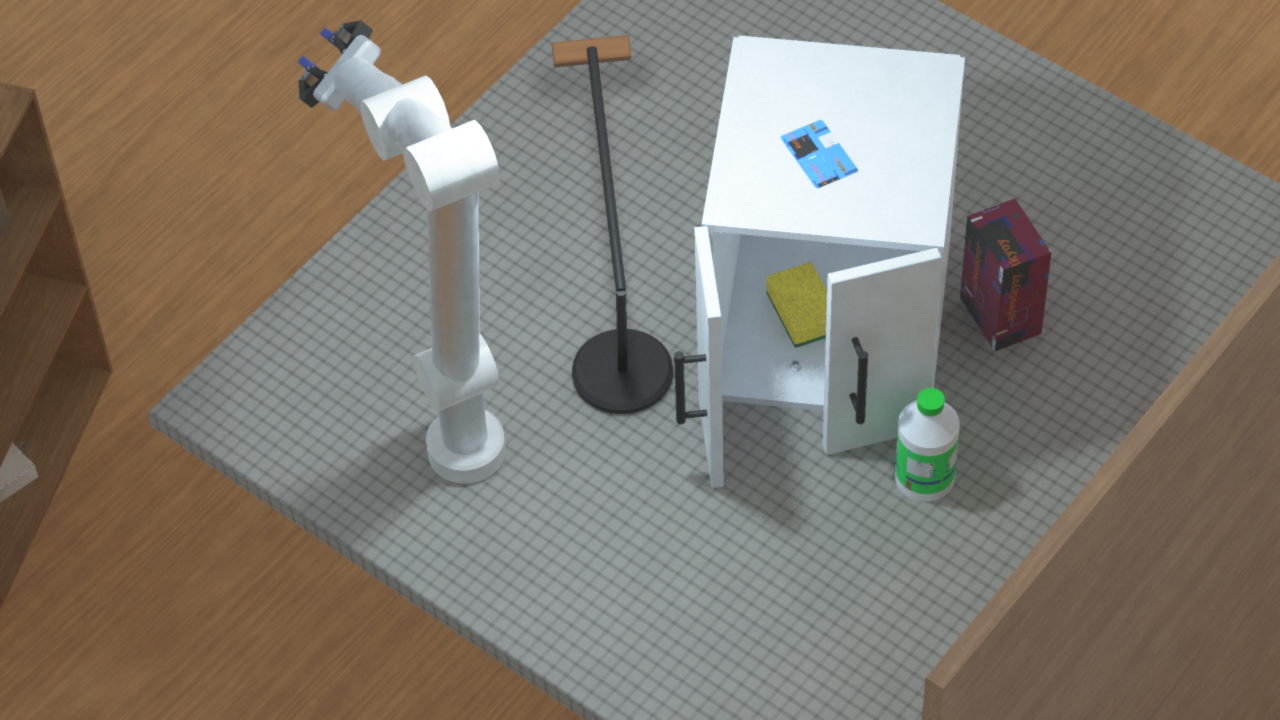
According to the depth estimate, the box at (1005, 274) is 361 centimetres from the camera.
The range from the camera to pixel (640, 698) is 347 centimetres.
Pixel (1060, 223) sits 384 centimetres from the camera.
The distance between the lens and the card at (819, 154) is 349 centimetres.
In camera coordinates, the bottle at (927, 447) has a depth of 352 centimetres.
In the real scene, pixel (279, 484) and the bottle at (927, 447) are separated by 75 centimetres, point to point.
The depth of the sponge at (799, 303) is 372 centimetres.
